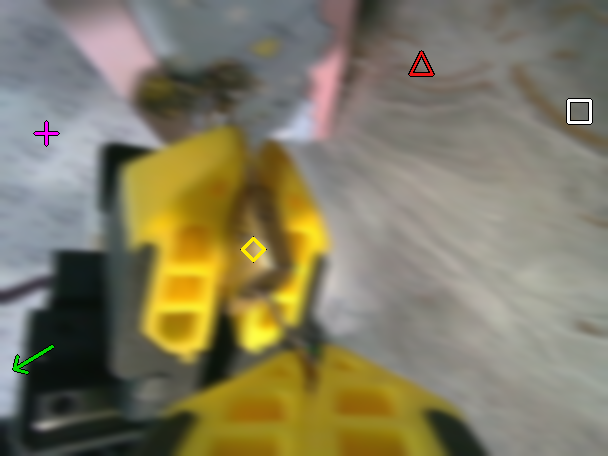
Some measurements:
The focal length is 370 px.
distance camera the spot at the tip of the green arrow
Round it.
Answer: 70 cm
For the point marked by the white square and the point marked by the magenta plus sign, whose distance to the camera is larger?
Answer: the point marked by the magenta plus sign
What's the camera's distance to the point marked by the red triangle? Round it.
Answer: 10 cm
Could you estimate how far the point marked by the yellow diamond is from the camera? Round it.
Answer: 10 cm
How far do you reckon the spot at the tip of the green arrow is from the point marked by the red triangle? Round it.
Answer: 89 cm
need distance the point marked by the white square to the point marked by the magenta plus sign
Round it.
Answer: 76 cm
